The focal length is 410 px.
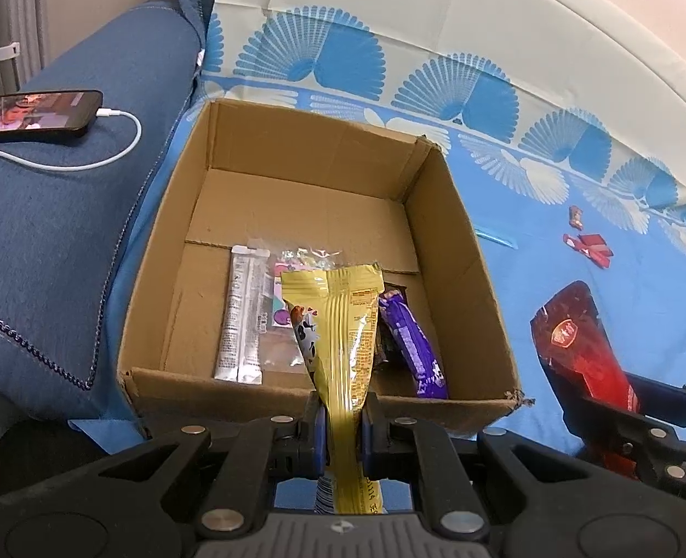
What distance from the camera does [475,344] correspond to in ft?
1.146

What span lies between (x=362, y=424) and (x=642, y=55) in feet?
3.407

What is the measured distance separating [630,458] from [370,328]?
4.87 inches

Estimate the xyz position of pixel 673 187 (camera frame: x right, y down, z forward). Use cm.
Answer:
(94.6, -27.9, 86.5)

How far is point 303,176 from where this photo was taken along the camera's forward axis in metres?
0.516

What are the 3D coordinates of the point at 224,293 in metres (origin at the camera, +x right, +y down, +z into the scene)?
(-0.116, 0.013, 0.388)

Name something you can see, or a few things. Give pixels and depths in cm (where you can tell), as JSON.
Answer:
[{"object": "purple bar", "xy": [413, 347], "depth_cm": 35.1}, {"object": "clear pink packet", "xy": [280, 314]}, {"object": "open cardboard box", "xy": [466, 286], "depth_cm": 38.2}, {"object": "phone", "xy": [24, 113], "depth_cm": 27.1}, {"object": "yellow snack packet", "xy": [342, 330], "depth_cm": 14.4}]

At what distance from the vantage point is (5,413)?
208 mm

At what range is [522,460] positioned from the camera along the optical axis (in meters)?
0.083

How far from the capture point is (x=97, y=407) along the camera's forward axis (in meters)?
0.284

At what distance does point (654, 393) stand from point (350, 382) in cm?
16.8

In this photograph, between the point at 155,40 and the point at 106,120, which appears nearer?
the point at 106,120

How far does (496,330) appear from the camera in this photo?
12.75 inches

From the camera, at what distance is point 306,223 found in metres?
0.480

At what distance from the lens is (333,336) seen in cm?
14.2

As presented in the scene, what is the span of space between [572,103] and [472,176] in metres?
0.343

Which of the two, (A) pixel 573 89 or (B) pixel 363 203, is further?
(A) pixel 573 89

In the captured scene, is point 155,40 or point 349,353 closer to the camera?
point 349,353
